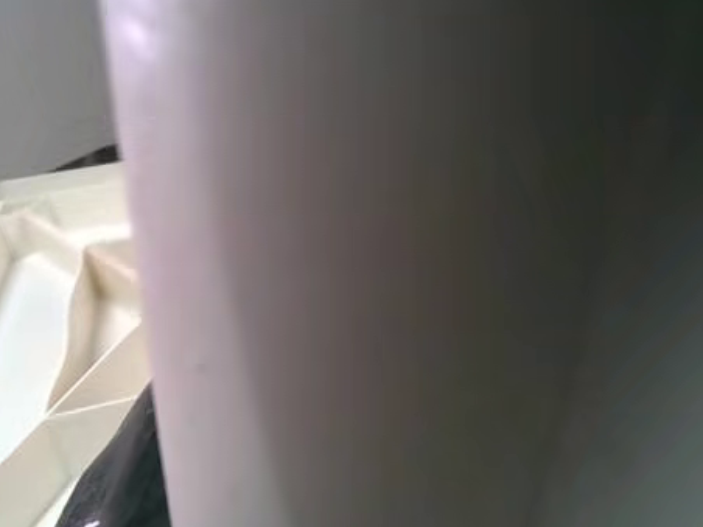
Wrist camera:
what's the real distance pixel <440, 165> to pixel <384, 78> approx. 0.3 inches
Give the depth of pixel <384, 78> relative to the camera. approx. 1.9 inches
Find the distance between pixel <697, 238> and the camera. approx. 2.1 inches
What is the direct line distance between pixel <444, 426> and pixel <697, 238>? approx. 1.0 inches
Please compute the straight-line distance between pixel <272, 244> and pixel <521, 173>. approx. 0.8 inches
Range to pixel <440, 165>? approx. 2.0 inches
